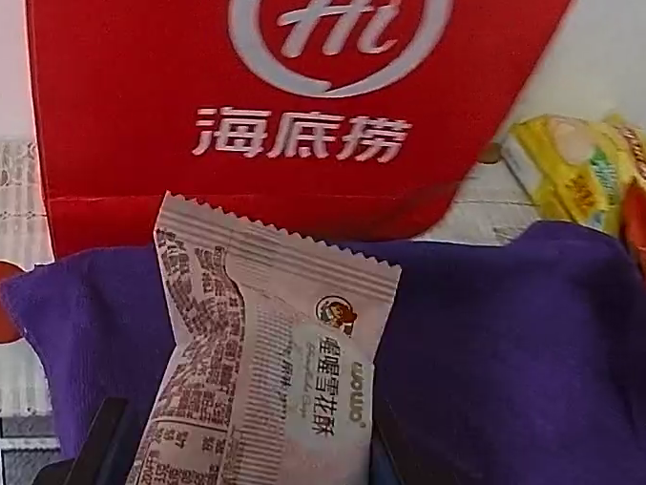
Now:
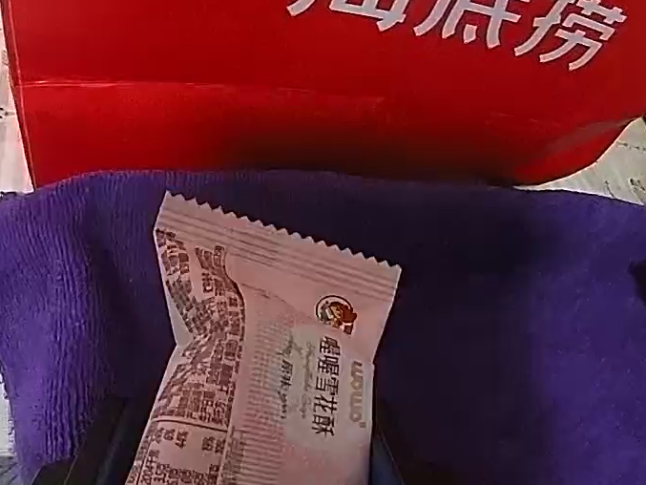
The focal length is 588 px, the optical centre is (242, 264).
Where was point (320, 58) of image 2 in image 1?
[215, 177]
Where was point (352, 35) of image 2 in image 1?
[232, 162]
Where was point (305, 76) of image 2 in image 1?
[210, 187]
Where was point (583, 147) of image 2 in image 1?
[424, 209]
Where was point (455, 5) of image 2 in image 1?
[290, 138]
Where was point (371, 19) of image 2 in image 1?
[241, 152]
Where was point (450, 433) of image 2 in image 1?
hidden
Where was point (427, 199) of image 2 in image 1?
hidden
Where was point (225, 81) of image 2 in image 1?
[165, 193]
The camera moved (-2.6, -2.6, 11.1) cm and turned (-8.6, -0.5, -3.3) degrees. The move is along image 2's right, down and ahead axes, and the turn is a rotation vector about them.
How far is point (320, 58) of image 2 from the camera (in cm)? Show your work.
Match in image 1: (215, 177)
Lens distortion: too large to triangulate
Depth: about 14.3 cm
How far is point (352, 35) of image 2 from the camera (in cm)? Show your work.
Match in image 1: (232, 162)
Lens distortion: too large to triangulate
Depth: about 13.6 cm
